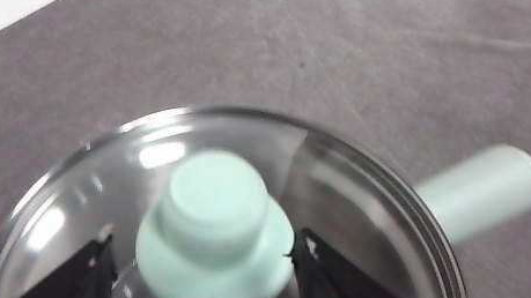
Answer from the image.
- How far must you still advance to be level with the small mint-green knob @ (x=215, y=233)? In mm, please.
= 19
